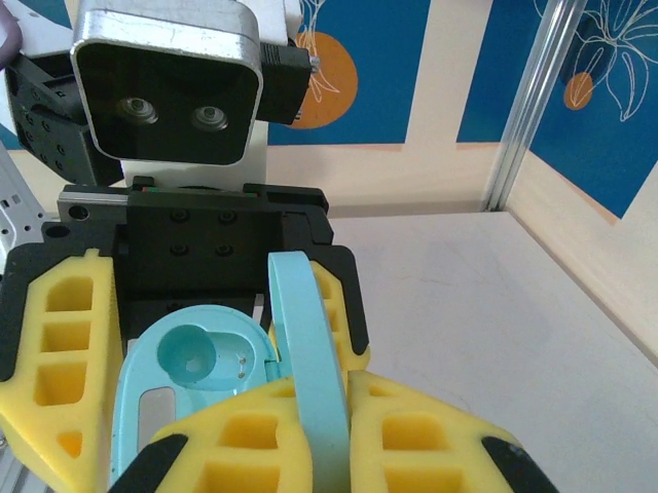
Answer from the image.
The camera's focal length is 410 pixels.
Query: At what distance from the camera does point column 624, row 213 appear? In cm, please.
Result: 60.4 centimeters from the camera.
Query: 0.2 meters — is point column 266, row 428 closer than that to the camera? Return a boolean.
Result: True
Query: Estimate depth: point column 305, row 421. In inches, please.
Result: Looks like 2.6 inches.
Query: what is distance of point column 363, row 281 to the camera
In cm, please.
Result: It's roughly 64.9 centimeters from the lens.
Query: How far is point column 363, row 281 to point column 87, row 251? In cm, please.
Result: It comes to 54.9 centimeters.
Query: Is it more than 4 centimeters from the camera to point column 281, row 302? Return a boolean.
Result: True
